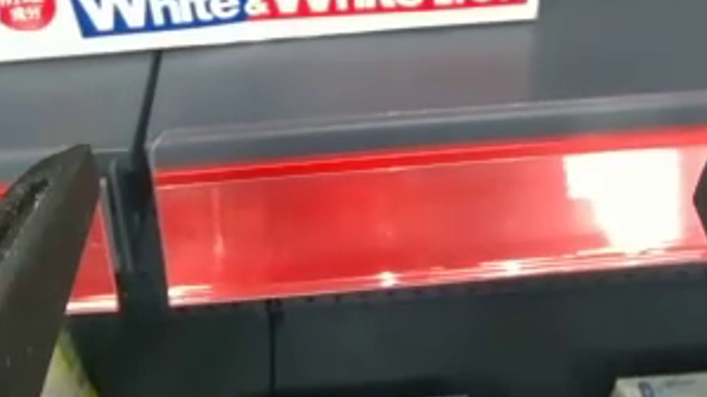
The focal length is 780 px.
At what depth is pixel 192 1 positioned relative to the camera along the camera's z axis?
0.835ft

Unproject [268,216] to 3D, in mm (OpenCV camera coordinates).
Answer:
(-25, 5, 223)

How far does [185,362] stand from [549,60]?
0.52m

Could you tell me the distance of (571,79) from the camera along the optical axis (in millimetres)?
241

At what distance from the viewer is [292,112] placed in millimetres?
233

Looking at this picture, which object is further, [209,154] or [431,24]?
[431,24]

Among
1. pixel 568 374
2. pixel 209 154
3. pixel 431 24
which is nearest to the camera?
pixel 209 154

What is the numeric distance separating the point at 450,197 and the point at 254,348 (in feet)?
1.65

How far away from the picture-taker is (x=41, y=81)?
251 mm

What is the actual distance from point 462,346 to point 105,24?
0.51 m

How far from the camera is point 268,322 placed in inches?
27.95

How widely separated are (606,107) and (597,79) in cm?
1.5

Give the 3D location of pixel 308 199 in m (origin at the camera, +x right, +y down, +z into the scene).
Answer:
(-0.013, 0.000, 0.223)

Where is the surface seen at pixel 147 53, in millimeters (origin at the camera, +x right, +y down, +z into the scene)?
(-70, -50, 264)

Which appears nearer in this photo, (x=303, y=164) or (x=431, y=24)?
(x=303, y=164)

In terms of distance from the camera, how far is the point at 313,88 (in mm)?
242

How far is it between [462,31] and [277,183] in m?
0.09

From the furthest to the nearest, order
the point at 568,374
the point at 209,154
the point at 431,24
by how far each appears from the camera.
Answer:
the point at 568,374 → the point at 431,24 → the point at 209,154

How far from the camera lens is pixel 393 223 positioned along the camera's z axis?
226 mm

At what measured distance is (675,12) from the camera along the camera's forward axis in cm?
27.2

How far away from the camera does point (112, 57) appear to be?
0.26m

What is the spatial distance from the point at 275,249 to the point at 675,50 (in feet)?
0.47
